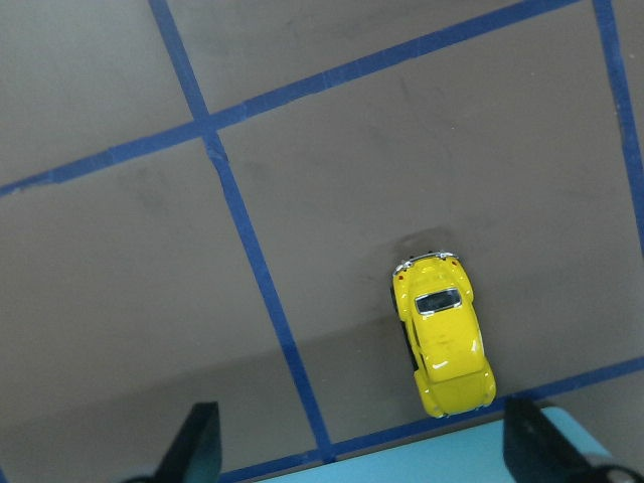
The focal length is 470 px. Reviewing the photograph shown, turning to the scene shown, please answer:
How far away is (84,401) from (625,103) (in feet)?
1.311

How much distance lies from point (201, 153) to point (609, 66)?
245mm

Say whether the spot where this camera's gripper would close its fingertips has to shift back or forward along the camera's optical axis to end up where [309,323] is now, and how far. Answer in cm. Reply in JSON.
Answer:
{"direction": "forward", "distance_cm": 15.0}

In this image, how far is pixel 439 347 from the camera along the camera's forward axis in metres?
0.272

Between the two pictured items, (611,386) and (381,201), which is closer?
(381,201)

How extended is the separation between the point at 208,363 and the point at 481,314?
18.5 centimetres

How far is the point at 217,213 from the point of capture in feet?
0.968

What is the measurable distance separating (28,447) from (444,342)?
1.002 feet

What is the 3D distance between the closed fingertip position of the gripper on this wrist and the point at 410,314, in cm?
12.9

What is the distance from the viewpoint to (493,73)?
0.892ft

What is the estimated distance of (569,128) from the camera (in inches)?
10.92

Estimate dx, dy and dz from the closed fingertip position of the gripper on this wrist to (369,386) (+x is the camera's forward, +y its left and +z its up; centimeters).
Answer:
(15.9, -1.9, -4.1)

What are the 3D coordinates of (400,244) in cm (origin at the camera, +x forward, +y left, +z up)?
(29.7, -4.9, -0.2)

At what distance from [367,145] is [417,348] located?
0.419ft

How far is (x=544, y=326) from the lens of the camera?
1.004ft

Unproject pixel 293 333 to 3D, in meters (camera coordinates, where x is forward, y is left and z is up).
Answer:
(0.312, 0.021, -0.061)

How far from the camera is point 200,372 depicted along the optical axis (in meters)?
0.320

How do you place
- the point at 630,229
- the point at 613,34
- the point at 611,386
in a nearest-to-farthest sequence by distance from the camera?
1. the point at 613,34
2. the point at 630,229
3. the point at 611,386

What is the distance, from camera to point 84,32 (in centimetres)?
27.3

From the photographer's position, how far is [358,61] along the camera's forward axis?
0.894 ft

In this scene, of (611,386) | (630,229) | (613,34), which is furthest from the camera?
(611,386)

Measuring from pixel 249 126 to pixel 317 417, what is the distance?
20.0 centimetres

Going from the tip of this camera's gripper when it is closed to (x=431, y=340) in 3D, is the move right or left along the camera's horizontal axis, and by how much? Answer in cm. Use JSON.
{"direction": "right", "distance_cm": 5.0}

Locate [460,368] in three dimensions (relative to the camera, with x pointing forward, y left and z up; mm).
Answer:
(277, -80, -75)

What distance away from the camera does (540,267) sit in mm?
297

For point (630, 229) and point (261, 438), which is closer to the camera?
point (630, 229)

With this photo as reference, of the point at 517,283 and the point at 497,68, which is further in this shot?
the point at 517,283
